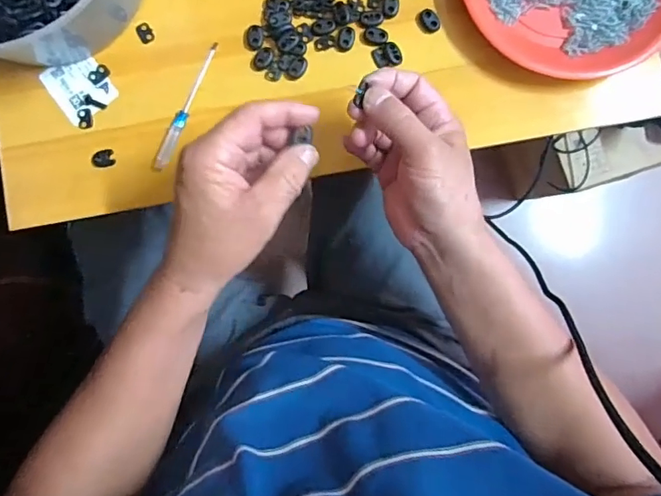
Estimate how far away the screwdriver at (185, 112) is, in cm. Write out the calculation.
Edges: (214, 43), (158, 170)
Physical size parallel to the image plane ≈ 12.4 cm
Size in the image = √((214 - 158)² + (170 - 43)²) = 139 px
Focal length ≈ 480 px
Distance from the camera = focal length × physical size / size in the image = 480 × 12.4 / 139 = 42.8 cm
